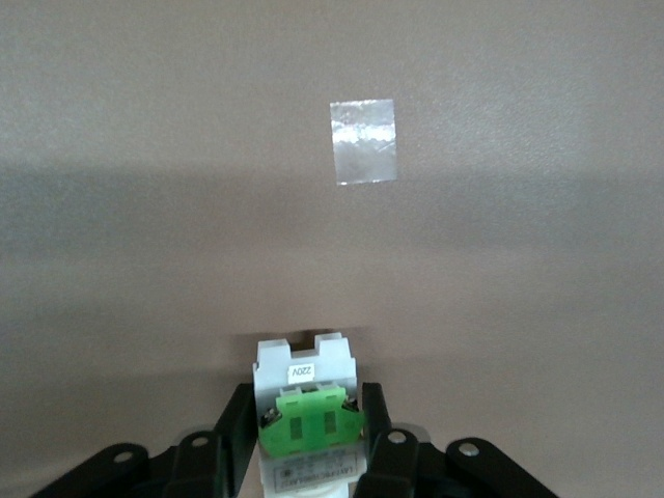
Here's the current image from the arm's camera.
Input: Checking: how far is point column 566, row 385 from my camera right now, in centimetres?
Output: 18.3
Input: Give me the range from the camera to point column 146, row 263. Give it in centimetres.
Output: 14.4
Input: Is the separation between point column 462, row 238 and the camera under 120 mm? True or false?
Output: False.
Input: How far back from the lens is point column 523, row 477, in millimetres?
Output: 96
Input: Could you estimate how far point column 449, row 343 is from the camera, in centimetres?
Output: 16.9
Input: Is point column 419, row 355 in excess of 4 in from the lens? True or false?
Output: True.
